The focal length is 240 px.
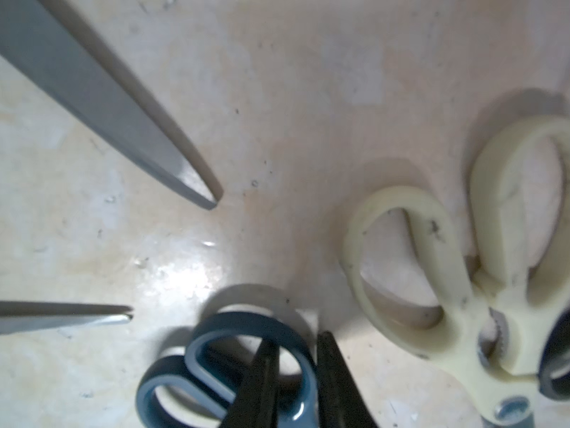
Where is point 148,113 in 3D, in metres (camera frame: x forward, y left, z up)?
(0.066, 0.037, 0.026)

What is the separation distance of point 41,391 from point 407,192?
15.3 cm

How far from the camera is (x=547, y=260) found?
9.1 cm

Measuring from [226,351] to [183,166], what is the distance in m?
0.065

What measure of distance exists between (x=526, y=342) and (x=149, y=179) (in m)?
0.150

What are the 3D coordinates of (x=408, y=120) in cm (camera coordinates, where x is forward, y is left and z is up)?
(7.0, -3.6, 2.6)

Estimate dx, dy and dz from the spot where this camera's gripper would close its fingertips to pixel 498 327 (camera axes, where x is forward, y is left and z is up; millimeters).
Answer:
(6, -89, 5)

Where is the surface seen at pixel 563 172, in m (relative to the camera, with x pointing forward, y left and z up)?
(0.079, -0.094, 0.013)

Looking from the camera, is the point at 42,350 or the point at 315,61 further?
the point at 42,350

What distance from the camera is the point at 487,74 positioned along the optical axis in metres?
0.067

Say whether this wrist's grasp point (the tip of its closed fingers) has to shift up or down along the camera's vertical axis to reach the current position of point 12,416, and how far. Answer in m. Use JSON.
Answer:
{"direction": "down", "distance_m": 0.027}

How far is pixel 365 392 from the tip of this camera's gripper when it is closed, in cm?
4.5

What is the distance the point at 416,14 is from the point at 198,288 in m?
0.100

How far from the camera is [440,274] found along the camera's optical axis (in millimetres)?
81

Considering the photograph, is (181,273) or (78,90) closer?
(78,90)

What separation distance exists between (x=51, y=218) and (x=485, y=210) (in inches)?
5.40

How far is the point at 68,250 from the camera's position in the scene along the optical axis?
3.04 inches

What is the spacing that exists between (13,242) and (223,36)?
0.284 ft

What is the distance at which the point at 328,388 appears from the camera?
68 mm

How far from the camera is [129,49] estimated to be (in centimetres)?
6.0

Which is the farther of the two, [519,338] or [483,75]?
[519,338]

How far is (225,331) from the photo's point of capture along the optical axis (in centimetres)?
8.1

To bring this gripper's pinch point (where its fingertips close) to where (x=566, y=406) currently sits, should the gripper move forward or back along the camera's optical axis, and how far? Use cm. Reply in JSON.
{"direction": "forward", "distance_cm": 2.8}

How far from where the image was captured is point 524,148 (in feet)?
0.229

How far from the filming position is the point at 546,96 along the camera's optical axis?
0.232 feet
